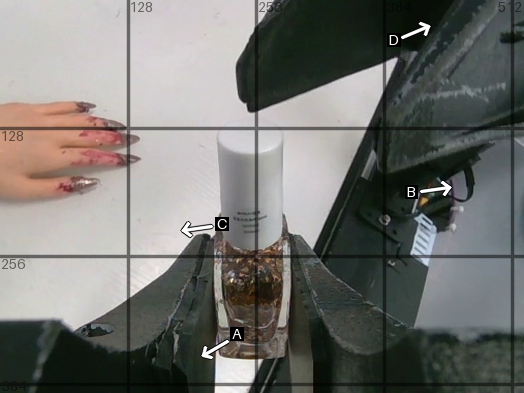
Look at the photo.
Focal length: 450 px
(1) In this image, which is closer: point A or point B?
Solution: Point A.
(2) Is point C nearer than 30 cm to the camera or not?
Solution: Nope.
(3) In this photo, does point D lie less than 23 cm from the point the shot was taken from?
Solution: Yep.
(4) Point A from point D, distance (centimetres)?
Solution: 13.8 cm.
